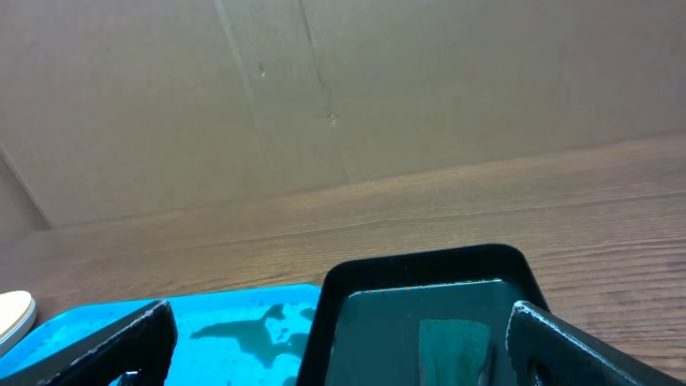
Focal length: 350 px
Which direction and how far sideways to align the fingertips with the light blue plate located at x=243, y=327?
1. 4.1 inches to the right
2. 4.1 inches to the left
2.
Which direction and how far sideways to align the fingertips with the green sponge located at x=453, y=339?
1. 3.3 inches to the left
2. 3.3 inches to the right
2.
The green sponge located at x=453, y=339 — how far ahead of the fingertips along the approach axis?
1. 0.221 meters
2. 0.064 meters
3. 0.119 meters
3.
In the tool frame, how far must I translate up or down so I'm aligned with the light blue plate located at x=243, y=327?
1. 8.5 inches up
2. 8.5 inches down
2.
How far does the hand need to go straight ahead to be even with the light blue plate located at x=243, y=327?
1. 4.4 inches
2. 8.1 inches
2.
